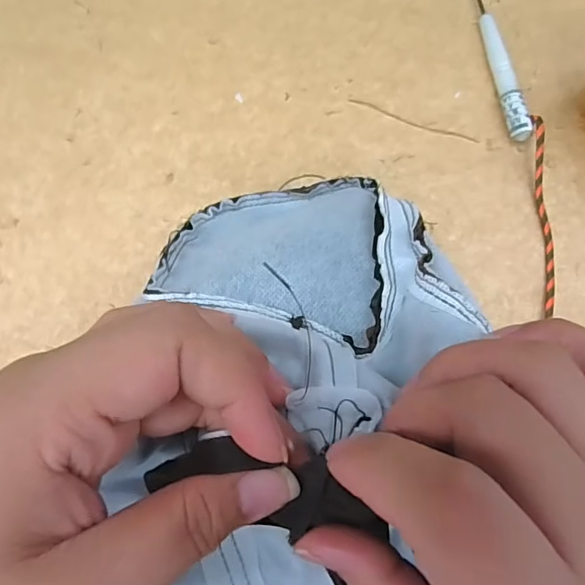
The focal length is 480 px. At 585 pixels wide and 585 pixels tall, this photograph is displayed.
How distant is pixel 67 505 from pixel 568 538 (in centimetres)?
10.2

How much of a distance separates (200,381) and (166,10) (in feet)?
0.849

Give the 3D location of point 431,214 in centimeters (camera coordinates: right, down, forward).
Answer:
(8.3, -4.6, 27.5)

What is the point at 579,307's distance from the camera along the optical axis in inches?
10.58

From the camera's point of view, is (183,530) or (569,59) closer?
(183,530)

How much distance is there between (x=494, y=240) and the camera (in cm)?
27.3

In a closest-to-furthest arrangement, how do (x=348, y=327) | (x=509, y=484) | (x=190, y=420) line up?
(x=509, y=484), (x=190, y=420), (x=348, y=327)

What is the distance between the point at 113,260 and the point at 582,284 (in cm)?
27.0

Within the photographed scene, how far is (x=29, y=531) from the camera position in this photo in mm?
99

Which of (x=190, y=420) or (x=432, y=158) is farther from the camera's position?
(x=432, y=158)

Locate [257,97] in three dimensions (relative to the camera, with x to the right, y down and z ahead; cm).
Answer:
(-1.9, -11.4, 28.3)

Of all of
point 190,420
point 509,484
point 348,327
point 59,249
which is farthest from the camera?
point 59,249

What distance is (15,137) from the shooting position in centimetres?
27.5

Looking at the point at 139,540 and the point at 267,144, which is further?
the point at 267,144

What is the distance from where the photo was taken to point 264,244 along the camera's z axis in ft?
0.690

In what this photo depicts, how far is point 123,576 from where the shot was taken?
0.104 metres

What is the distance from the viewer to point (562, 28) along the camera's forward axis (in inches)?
11.52

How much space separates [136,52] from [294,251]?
0.555ft

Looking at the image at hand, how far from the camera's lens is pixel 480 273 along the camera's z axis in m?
0.270

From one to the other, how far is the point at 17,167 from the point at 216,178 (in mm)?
106

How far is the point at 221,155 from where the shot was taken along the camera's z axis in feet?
0.913

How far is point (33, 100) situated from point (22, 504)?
0.249 metres

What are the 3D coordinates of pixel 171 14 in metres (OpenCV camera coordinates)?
(-0.068, -0.161, 0.285)
